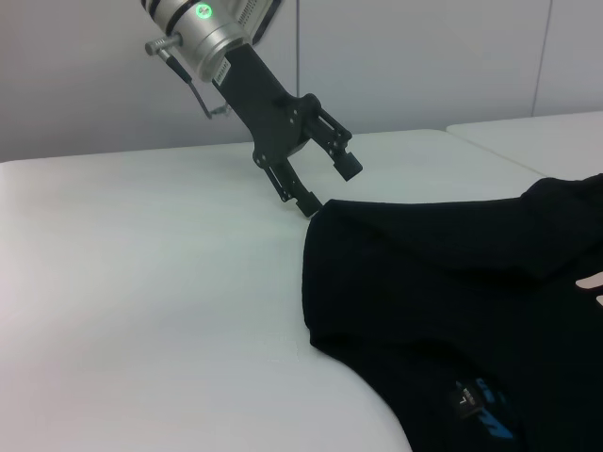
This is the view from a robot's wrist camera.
Comparing the shirt located at column 471, row 293 and the pale wall located at column 424, row 56, the more distant object is the pale wall.
Comparing pixel column 293, row 331 and pixel column 199, row 274, the more distant object is pixel column 199, row 274.
Comparing pixel column 120, row 294 and pixel column 58, row 17, the more distant object is pixel column 58, row 17.
Comparing pixel column 77, row 124 and pixel column 541, row 118, the more distant object is pixel column 541, row 118.
In the real scene, the shirt located at column 471, row 293 and pixel column 199, row 274 are separated by 19.8 centimeters, point to point.
